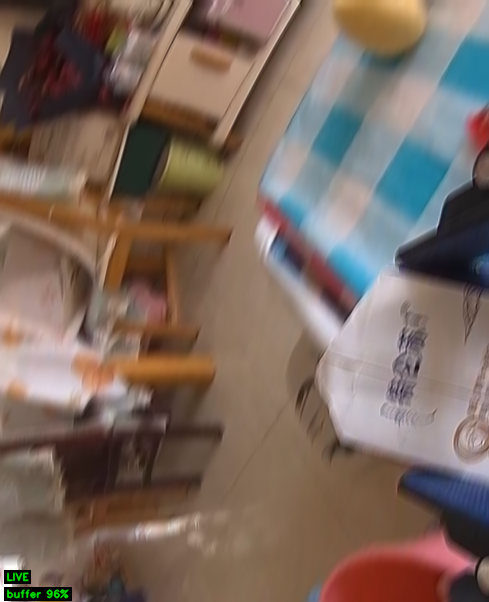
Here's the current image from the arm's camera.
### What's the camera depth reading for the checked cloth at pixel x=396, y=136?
31.6 cm

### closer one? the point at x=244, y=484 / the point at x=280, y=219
the point at x=280, y=219

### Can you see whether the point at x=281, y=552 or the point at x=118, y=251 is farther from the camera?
the point at x=118, y=251

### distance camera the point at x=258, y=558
121.1 cm

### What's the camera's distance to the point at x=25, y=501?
105.2 cm

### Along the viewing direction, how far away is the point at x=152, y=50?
113.1 cm

